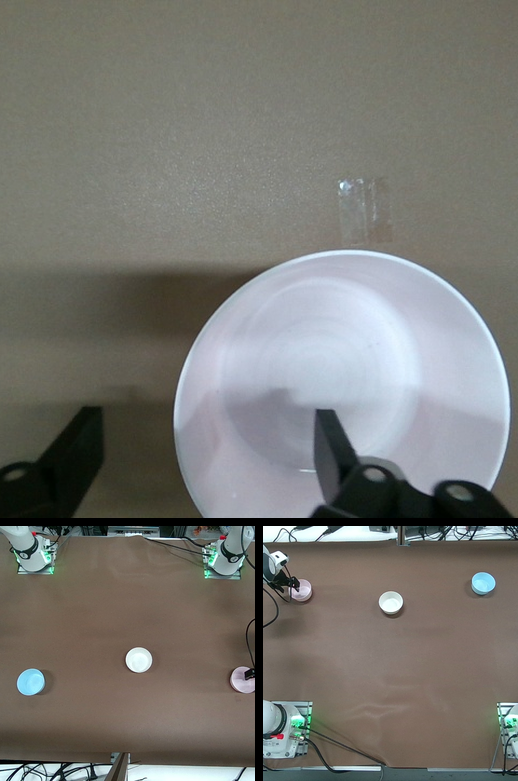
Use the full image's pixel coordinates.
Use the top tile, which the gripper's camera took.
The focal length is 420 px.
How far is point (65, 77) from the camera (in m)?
0.169
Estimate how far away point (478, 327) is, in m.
0.147
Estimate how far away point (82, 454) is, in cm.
13.4
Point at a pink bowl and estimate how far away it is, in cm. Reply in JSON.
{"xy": [350, 357], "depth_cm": 18.0}
